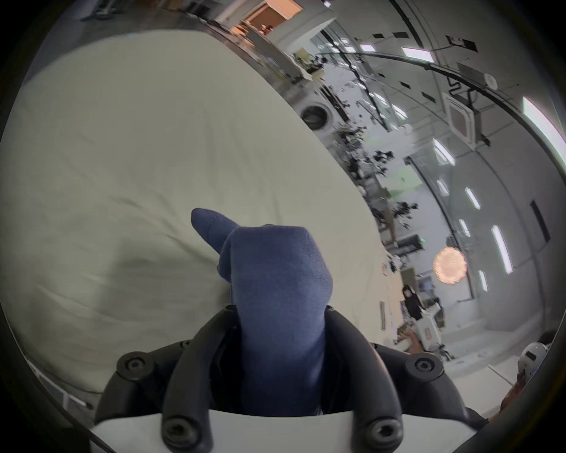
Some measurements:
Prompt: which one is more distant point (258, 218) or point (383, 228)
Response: point (383, 228)

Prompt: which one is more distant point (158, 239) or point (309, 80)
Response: point (309, 80)

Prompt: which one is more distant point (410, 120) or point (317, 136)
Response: point (410, 120)

